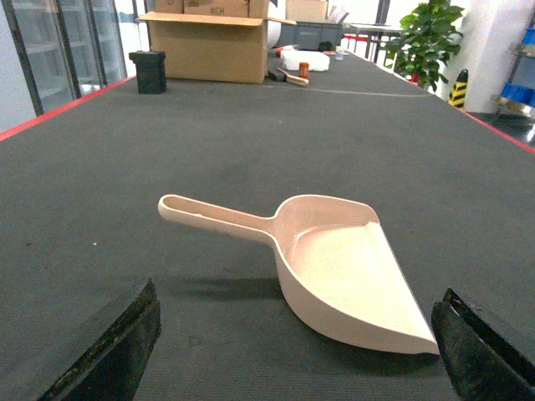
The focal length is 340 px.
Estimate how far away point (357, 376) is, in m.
0.293
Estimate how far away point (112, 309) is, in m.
0.084
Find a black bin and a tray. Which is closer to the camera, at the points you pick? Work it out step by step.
Black bin: pixel (148, 71), depth ~ 118.5 cm
Tray: pixel (334, 266), depth ~ 41.5 cm
Compare the depths: 41.5 < 118.5
Answer: tray
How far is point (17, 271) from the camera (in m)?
0.390
